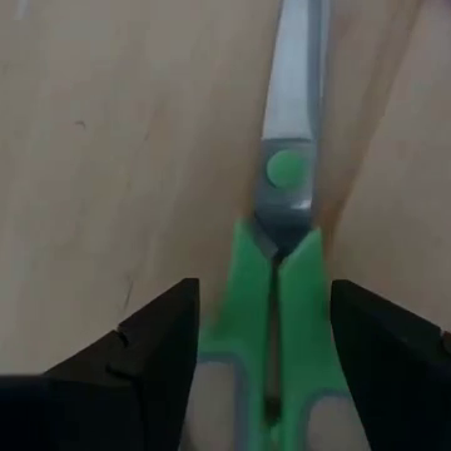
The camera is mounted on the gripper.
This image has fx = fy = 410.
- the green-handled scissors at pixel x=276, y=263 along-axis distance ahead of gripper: 0.01 m
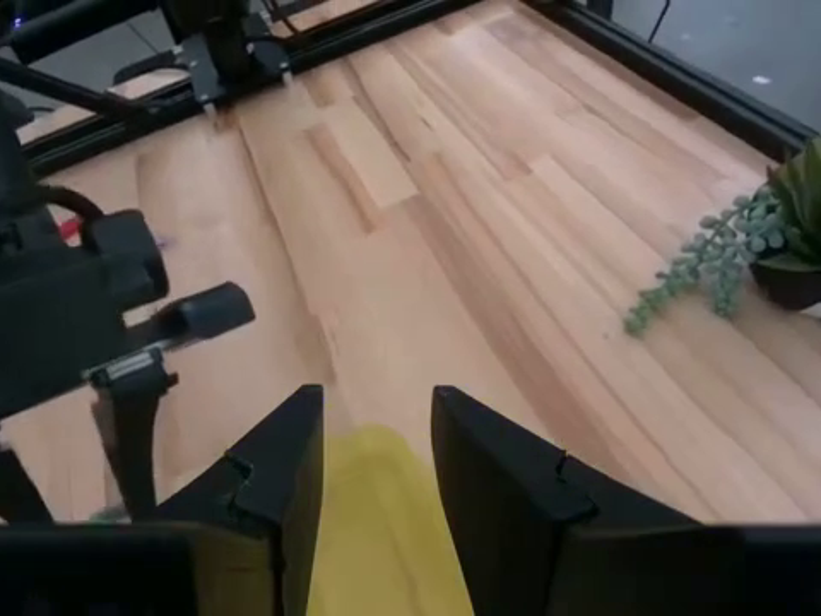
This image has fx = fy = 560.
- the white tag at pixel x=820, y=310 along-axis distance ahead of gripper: 0.21 m
